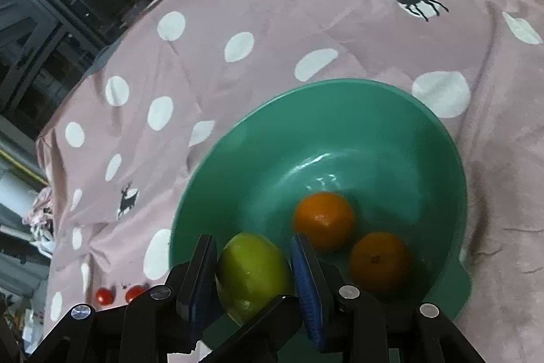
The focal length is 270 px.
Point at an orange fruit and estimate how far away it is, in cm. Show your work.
Position in the image: (325, 216)
Edges: (302, 199), (349, 240)
Size in pixels = √((349 − 302)² + (240 − 199)²) = 62 px
True size ≈ 4.5 cm
Depth = focal length × true size ÷ size in pixels = 270 × 4.5 ÷ 62 = 19.6 cm
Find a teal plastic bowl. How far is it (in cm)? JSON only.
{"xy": [362, 140], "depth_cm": 21.8}
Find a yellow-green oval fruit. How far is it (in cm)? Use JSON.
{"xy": [254, 272], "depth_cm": 10.4}
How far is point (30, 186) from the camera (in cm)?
101.0
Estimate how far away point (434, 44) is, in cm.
25.5
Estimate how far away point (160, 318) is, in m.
0.07
